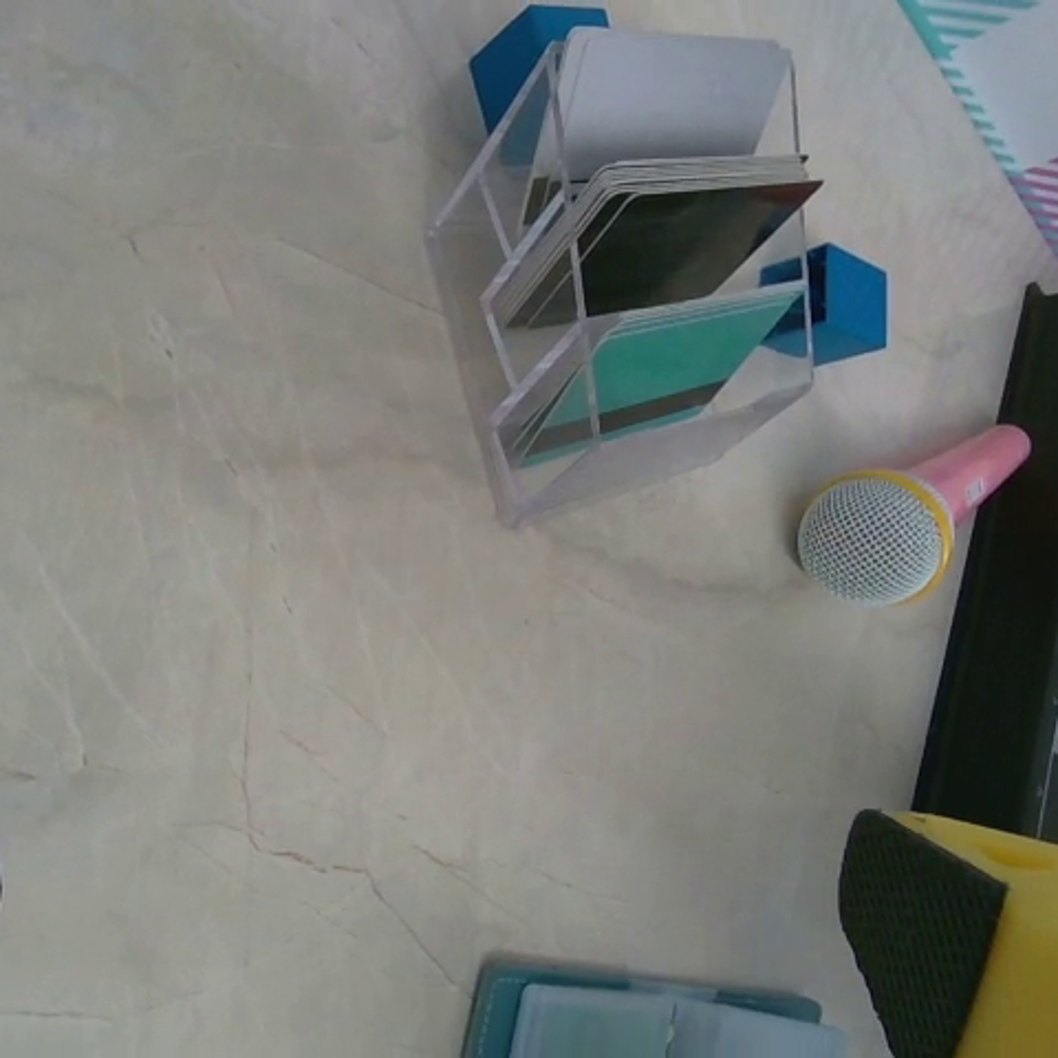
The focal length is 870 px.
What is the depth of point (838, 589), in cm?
31.8
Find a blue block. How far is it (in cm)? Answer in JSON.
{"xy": [503, 65], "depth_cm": 26.5}
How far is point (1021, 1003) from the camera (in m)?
0.07
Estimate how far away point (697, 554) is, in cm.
31.3
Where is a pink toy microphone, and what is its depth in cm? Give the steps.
Pixel: (876, 534)
Edges: (905, 471), (940, 580)
Apparent size = sqrt((940 - 905)^2 + (580 - 471)^2) = 114 px
Physical size: about 4.1 cm
Distance from the camera = focal length * physical size / apparent size = 870 * 4.1 / 114 = 31.3 cm
